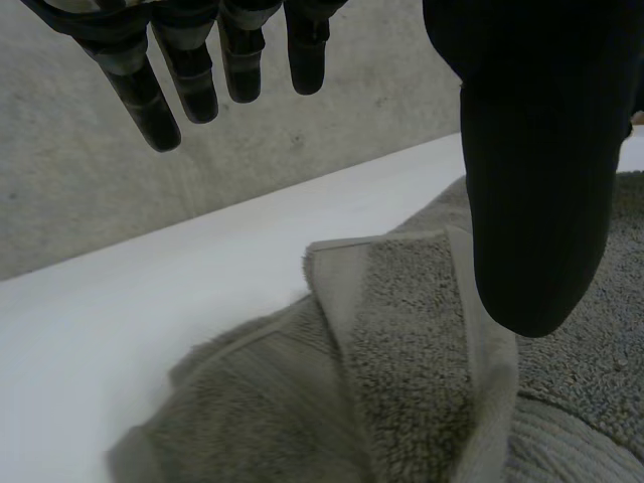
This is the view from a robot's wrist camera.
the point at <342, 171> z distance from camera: 75.3 cm
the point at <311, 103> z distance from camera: 70.5 cm
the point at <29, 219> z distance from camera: 51.2 cm
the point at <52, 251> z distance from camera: 53.3 cm
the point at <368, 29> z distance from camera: 74.0 cm
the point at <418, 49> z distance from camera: 81.6 cm
